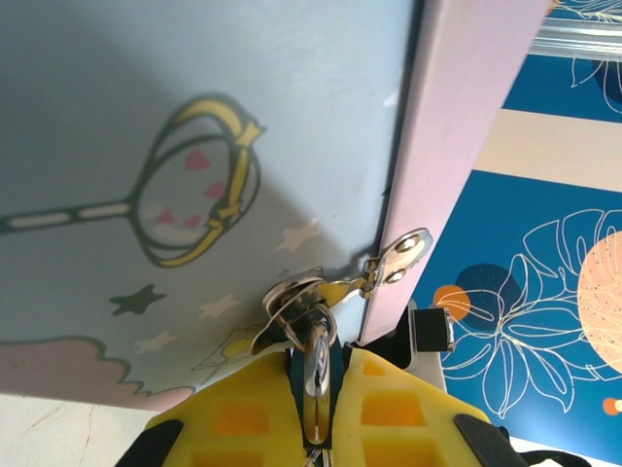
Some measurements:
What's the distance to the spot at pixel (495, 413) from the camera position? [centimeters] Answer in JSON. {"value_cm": 61.1}
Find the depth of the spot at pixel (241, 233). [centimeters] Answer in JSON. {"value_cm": 5.5}
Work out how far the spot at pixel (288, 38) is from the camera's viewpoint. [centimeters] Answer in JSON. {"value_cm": 3.5}
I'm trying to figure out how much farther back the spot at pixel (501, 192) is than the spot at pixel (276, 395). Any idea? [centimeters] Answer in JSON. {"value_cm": 56.9}
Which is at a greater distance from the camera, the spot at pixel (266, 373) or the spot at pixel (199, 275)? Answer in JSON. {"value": "spot at pixel (266, 373)"}
